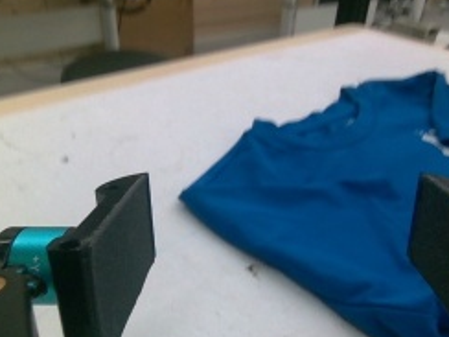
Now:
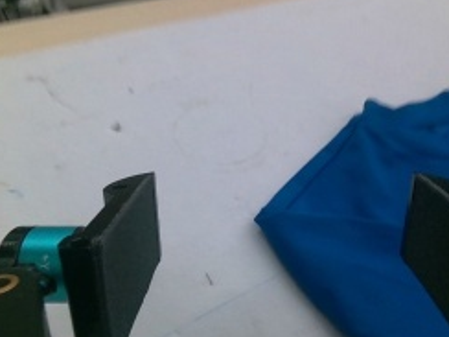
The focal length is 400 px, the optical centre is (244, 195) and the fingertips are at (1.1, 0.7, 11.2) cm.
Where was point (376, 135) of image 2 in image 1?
[261, 139]
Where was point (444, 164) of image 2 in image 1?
[315, 153]
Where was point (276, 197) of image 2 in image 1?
[194, 185]
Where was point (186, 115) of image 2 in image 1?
[119, 146]
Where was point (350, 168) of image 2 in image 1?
[246, 161]
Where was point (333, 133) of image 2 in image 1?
[232, 144]
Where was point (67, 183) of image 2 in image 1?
[30, 198]
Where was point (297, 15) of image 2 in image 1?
[199, 79]
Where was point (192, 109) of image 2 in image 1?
[123, 143]
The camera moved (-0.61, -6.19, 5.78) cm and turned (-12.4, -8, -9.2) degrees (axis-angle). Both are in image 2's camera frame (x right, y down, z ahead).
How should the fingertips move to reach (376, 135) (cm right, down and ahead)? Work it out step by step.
Match in image 1: (261, 139)
Lens distortion: small
Without the rotation = (261, 139) rotated by (12.4, 8, 9.2) degrees = (337, 53)
Disparity in y = 53 - 135 = -82 px
Pixels from centre = 53 - 195 = -142 px
Depth = (focal length * move down - pixels from centre * move ahead) / disparity = (400 * (-6.19) - (-142) * 5.78) / (-82) = (-2476 - (-820.76)) / (-82) = -1655.24 / (-82) = 20.2 cm
Right of the camera = (x - centre x) * depth / focal length = (376 - 244) * 20.2 / 400 = 6.7 cm
Down from the camera = (y - centre y) * depth / focal length = (135 - 195) * 20.2 / 400 = -3.0 cm
Offset = (right, down, depth) - fingertips = (6.7, -3.0, 20.2) - (1.1, 0.7, 11.2) = (5.6, -3.7, 9.0) cm
Would closing now pinch that exact spot? no
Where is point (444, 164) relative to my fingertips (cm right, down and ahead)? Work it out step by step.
Match in image 1: (315, 153)
Lens distortion: small
Without the rotation = (315, 153) rotated by (12.4, 8, 9.2) degrees = (393, 77)
Disparity in y = 77 - 164 = -87 px
Pixels from centre = 77 - 195 = -118 px
Depth = (focal length * move down - pixels from centre * move ahead) / disparity = (400 * (-6.19) - (-118) * 5.78) / (-87) = (-2476 - (-682.04)) / (-87) = -1793.96 / (-87) = 20.6 cm
Right of the camera = (x - centre x) * depth / focal length = (444 - 244) * 20.6 / 400 = 10.3 cm
Down from the camera = (y - centre y) * depth / focal length = (164 - 195) * 20.6 / 400 = -1.6 cm
Offset = (right, down, depth) - fingertips = (10.3, -1.6, 20.6) - (1.1, 0.7, 11.2) = (9.2, -2.3, 9.4) cm
Would closing now pinch that exact spot? no
